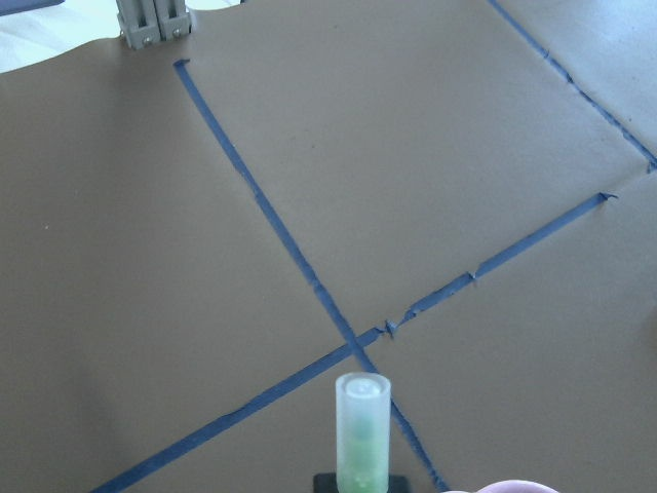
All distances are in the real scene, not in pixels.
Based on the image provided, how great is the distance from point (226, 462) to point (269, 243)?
0.577ft

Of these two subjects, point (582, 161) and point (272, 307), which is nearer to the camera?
point (272, 307)

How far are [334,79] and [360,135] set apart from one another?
7.9 centimetres

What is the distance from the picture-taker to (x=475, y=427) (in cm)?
36.4

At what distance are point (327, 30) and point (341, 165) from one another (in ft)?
0.629

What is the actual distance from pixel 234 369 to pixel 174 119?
0.830ft

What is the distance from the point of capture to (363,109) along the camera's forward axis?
0.501 meters

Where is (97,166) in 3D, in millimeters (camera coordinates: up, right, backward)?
(74, -210, -431)

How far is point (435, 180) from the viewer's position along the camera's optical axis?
0.469m

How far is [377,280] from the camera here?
1.351 feet

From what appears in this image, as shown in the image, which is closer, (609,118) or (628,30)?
(609,118)

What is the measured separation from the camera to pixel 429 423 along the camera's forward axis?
361mm

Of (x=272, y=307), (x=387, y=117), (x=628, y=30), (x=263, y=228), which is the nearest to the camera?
(x=272, y=307)

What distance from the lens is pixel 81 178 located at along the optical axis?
1.393 feet

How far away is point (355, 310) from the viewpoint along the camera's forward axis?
39.7 centimetres

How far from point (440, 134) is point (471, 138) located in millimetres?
33

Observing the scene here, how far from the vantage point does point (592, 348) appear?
40.5 centimetres

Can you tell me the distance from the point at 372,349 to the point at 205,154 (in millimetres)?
238

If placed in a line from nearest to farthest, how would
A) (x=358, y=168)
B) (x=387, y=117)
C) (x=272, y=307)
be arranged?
(x=272, y=307)
(x=358, y=168)
(x=387, y=117)

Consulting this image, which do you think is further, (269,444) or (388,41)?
(388,41)

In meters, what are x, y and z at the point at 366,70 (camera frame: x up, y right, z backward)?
(0.198, 0.042, -0.528)

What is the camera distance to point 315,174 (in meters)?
0.456

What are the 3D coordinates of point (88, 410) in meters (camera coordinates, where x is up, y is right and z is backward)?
(-0.115, -0.171, -0.339)
